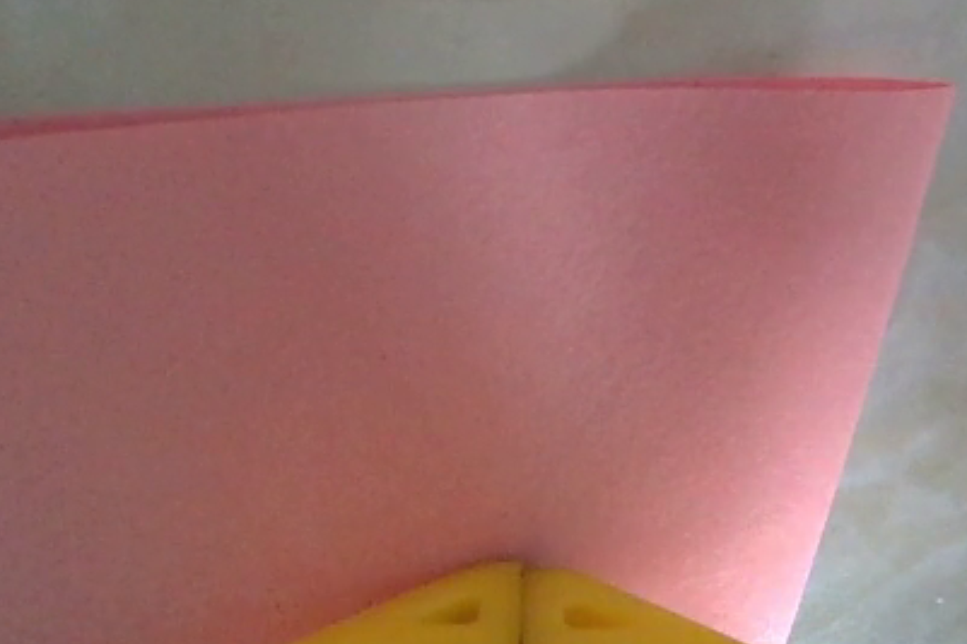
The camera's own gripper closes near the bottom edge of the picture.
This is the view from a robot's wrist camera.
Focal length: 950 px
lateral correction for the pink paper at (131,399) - 27 millimeters left
